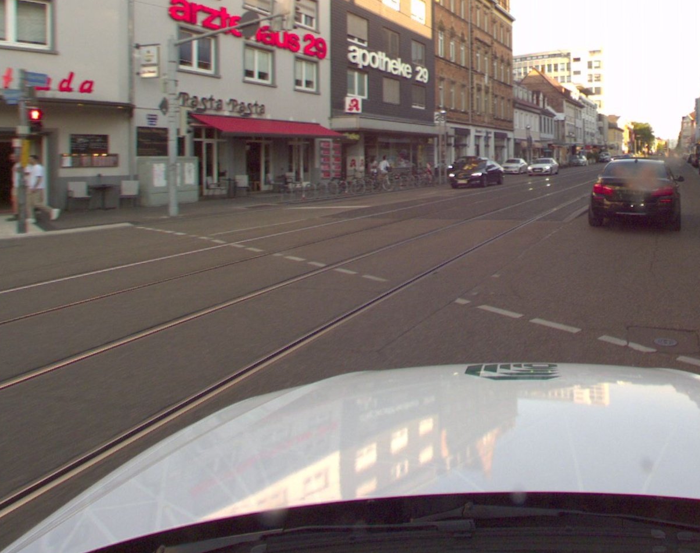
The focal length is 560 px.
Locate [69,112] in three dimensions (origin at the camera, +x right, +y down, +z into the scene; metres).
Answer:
(-8.29, -5.09, 19.48)

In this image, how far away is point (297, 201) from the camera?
22.8 meters

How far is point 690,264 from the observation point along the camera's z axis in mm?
7164

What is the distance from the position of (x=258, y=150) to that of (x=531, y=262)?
26.2 meters

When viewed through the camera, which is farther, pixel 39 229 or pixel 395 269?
pixel 39 229

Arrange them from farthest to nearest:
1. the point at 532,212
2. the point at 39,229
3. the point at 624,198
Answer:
the point at 39,229
the point at 532,212
the point at 624,198

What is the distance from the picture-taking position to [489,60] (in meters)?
49.2

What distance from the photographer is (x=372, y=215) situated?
50.1 feet

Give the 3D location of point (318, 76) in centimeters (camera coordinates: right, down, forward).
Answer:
(-165, -985, 2854)

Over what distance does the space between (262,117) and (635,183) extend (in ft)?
63.0

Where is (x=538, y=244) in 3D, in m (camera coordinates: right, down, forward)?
(3.13, -0.44, 9.15)

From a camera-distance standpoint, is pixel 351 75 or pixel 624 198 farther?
pixel 351 75

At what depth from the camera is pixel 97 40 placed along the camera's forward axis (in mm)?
19443

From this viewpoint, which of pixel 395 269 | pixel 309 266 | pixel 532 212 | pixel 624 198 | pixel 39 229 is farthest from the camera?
pixel 39 229

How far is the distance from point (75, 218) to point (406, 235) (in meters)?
11.1

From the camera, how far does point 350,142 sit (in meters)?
31.5

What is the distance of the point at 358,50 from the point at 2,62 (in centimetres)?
1692

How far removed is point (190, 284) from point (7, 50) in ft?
48.2

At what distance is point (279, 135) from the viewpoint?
23.9m

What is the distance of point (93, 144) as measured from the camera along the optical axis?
20001 millimetres

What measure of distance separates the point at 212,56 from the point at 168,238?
13105mm

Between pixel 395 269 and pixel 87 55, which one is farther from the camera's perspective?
pixel 87 55

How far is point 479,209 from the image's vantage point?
15252 mm
